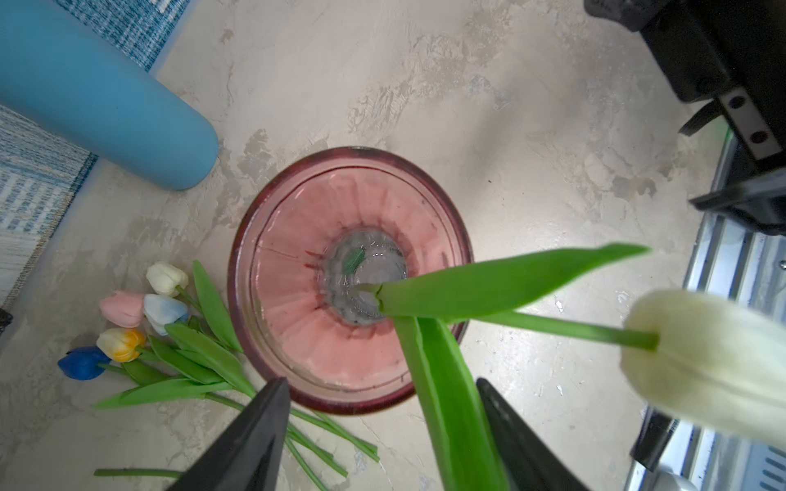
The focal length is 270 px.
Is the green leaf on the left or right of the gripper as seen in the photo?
right

